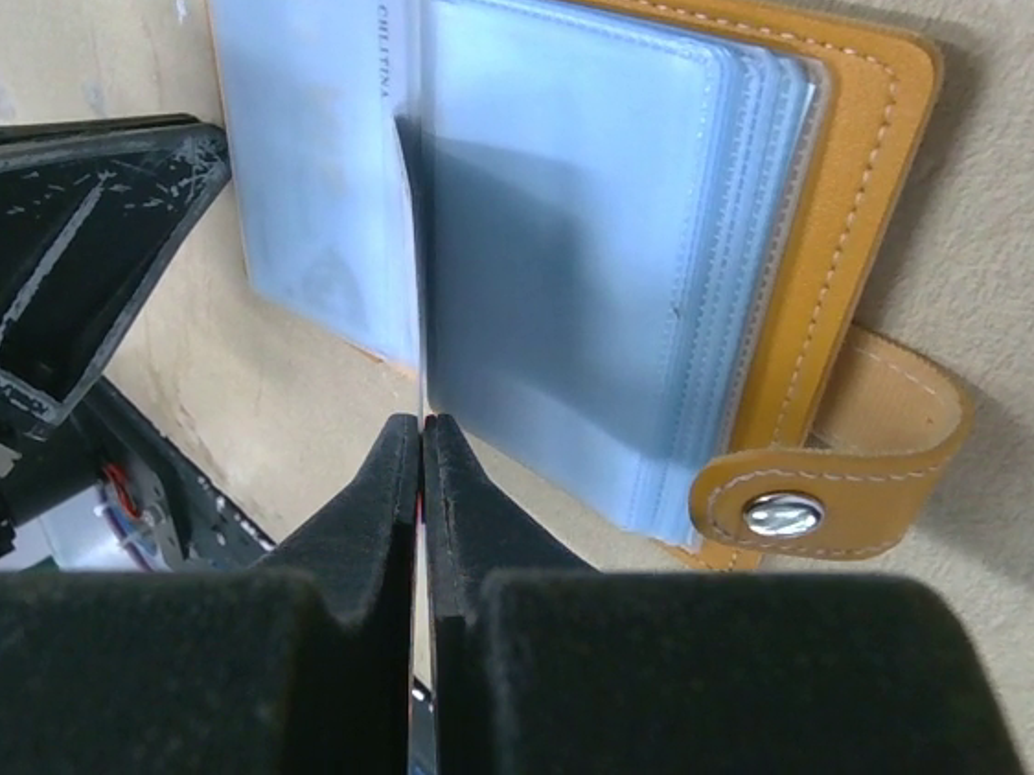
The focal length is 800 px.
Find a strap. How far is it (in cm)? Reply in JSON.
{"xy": [895, 415], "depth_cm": 11.4}
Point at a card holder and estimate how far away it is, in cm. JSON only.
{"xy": [646, 186], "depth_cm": 11.5}
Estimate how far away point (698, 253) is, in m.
0.11
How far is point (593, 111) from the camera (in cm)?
11.7
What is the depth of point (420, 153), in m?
0.15
